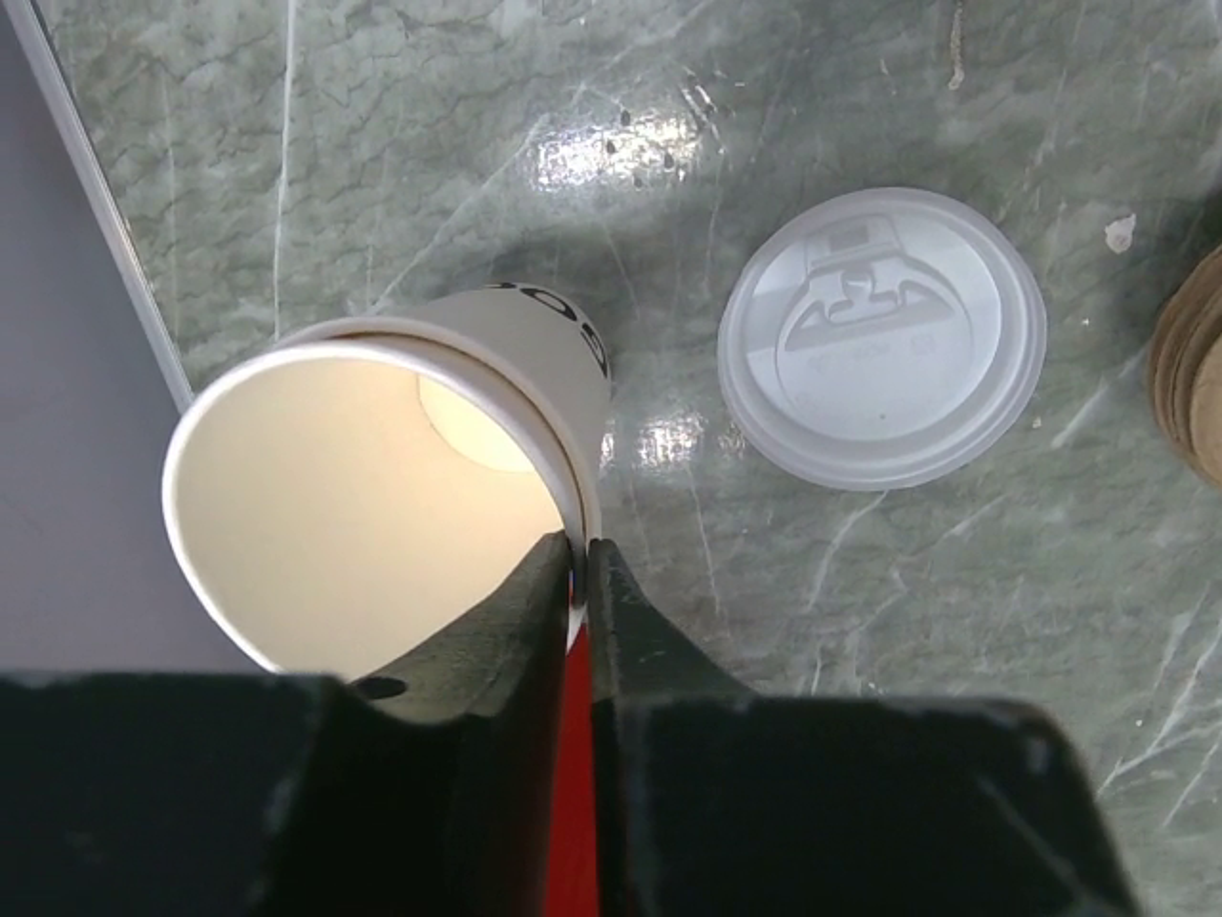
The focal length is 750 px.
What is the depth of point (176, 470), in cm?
13.9
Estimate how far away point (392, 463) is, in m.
0.194
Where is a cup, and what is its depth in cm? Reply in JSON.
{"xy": [358, 482], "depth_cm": 18.5}
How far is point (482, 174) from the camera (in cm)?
24.0
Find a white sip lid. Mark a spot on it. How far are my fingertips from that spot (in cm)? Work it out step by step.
Where the fingertips would meet: at (578, 552), depth: about 14.9 cm
White sip lid: at (881, 342), depth: about 23.1 cm
Forward = object depth - fingertip depth = 23.1 - 14.9 = 8.2 cm
Right of the fingertips: about 9.0 cm
Down from the fingertips: about -5.5 cm
Total distance = sqrt(forward^2 + right^2 + down^2) = sqrt(8.2^2 + 9.0^2 + (-5.5)^2) = 13.4 cm
